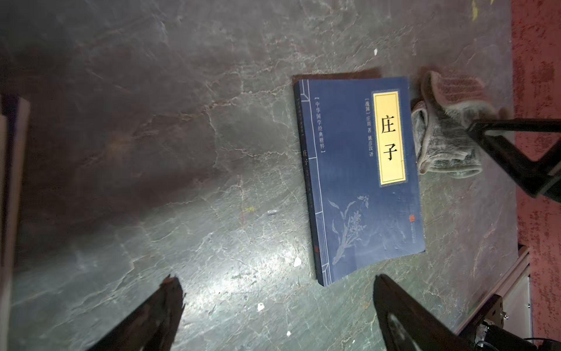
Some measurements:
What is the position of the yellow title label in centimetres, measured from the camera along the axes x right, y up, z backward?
(12.1, 7.7, -22.0)
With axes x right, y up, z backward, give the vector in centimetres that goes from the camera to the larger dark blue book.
(8.4, 2.8, -21.0)
